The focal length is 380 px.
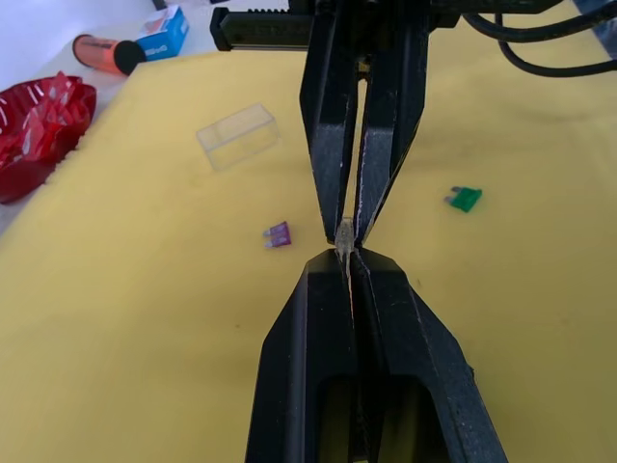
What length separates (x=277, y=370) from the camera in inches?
2.45

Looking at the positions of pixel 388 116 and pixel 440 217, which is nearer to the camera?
pixel 388 116

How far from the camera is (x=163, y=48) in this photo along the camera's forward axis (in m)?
0.57

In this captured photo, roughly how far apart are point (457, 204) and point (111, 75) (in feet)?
1.82

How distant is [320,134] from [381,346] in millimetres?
58

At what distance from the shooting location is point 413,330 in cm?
6.3

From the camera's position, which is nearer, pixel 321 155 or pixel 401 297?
pixel 401 297

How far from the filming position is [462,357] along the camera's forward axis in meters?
0.06

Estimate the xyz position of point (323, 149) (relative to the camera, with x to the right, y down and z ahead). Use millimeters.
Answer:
(4, -20, 98)

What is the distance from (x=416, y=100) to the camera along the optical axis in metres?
0.10

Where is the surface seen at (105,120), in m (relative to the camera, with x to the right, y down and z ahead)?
(-0.240, -0.124, 0.446)

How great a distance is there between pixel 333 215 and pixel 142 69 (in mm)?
530

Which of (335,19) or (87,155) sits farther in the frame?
(87,155)

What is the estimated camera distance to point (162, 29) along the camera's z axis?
56.5cm

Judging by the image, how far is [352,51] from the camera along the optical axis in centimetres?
11.0

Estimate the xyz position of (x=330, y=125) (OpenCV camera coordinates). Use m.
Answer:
(0.006, -0.026, 0.099)

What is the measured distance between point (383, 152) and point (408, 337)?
0.05 m

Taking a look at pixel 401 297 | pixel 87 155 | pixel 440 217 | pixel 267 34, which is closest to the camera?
pixel 401 297

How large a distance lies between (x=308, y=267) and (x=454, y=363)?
3.3 centimetres

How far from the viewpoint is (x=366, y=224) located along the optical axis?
0.315 ft

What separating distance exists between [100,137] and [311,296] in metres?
0.44

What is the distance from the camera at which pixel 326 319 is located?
0.07 metres

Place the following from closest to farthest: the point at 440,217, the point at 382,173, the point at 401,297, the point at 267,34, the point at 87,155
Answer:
the point at 401,297 → the point at 382,173 → the point at 267,34 → the point at 440,217 → the point at 87,155
